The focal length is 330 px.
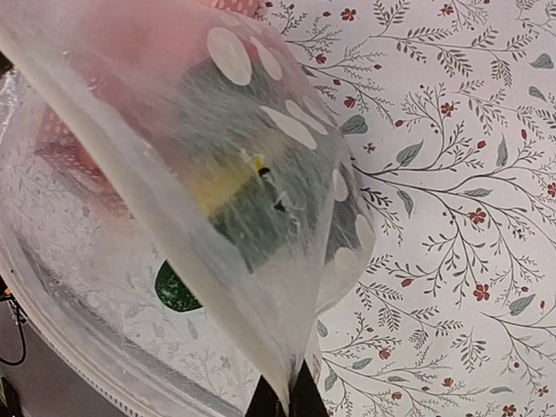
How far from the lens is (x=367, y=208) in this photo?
299mm

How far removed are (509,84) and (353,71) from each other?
0.163m

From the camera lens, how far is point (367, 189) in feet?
0.981

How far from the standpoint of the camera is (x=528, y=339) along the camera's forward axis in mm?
250

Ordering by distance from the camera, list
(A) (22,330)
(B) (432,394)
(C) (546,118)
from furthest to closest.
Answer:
(A) (22,330) > (B) (432,394) > (C) (546,118)

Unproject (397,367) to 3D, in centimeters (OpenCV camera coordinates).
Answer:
(12.3, 16.5, 29.4)

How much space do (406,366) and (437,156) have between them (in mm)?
213

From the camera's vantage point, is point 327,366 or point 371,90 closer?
point 371,90

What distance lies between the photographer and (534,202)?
9.77 inches

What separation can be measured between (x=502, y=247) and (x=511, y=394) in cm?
17.6

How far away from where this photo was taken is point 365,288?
303 millimetres

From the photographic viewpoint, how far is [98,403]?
17.12 inches

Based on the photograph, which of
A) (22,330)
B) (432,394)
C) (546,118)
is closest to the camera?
(546,118)

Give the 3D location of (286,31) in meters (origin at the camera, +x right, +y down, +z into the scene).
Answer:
(0.008, -0.190, 0.316)

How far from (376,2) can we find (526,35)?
6.68 inches

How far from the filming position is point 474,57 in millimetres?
259

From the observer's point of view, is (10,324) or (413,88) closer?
(413,88)

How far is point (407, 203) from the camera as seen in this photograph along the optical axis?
0.946ft

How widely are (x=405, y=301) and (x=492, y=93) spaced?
223 mm

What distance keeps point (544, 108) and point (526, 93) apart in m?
0.024

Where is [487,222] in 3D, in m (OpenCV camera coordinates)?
(0.199, 0.014, 0.265)

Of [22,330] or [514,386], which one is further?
[22,330]

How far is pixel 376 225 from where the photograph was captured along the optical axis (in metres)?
0.298
